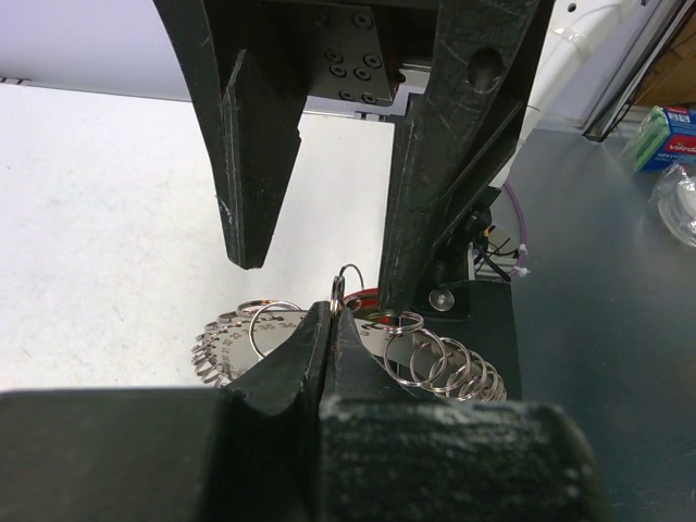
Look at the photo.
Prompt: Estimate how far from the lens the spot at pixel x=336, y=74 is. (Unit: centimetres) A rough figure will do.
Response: 16

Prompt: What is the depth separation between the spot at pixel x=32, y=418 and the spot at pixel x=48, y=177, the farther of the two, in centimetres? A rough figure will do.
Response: 57

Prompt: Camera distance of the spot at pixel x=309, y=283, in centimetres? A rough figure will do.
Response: 53

